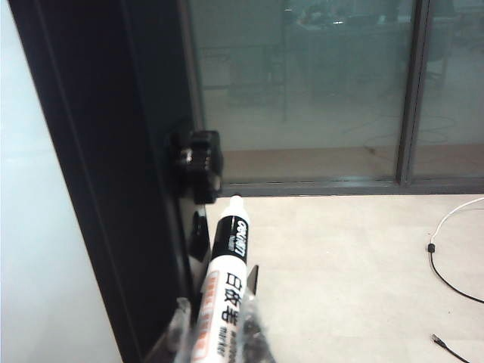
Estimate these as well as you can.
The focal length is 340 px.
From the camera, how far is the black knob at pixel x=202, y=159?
9.7 centimetres
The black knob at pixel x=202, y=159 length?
2.2 centimetres
